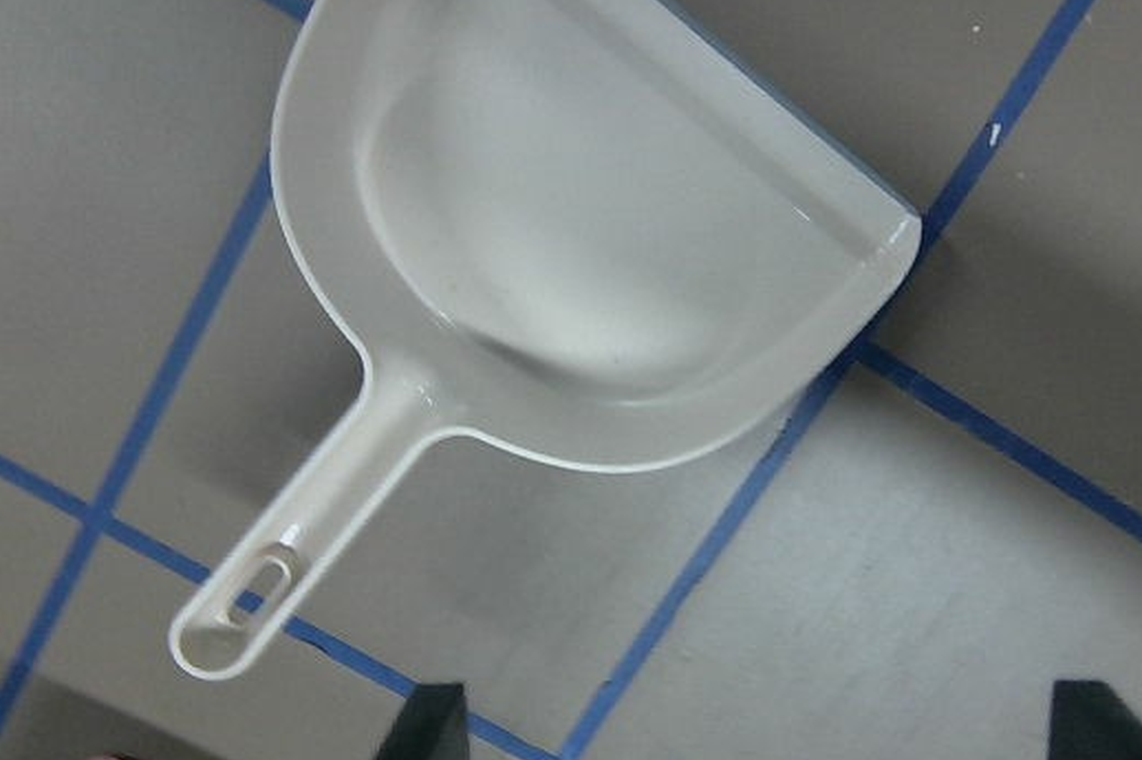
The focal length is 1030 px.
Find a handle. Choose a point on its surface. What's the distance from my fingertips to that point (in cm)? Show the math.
Where the fingertips would meet: at (759, 698), depth: about 15.9 cm
Handle: at (395, 435), depth: about 38.6 cm
Ahead = object depth - fingertip depth = 38.6 - 15.9 = 22.7 cm
Right of the fingertips: about -12.0 cm
Down from the fingertips: about -4.4 cm
Straight-line distance = sqrt(ahead^2 + right^2 + down^2) = sqrt(22.7^2 + (-12.0)^2 + (-4.4)^2) = 26.1 cm
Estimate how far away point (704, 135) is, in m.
0.401
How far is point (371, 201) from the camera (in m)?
0.404
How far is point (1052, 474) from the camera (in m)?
0.439
